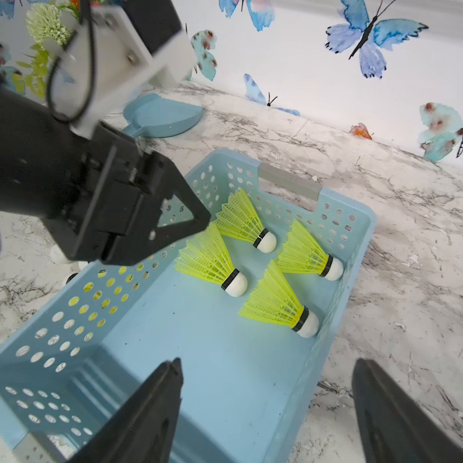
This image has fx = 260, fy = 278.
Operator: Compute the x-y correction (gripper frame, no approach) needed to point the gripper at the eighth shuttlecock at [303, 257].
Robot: 4.6 cm to the right, 6.8 cm down
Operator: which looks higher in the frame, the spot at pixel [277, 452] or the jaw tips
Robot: the jaw tips
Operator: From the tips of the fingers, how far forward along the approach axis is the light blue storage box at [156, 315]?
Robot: 15.2 cm
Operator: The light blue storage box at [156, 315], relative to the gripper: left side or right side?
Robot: left
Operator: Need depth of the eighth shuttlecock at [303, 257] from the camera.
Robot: 29.1 cm
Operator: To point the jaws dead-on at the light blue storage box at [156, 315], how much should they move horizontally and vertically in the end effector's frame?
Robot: 11.6 cm to the left, 11.8 cm down
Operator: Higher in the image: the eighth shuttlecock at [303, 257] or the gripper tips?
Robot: the eighth shuttlecock at [303, 257]
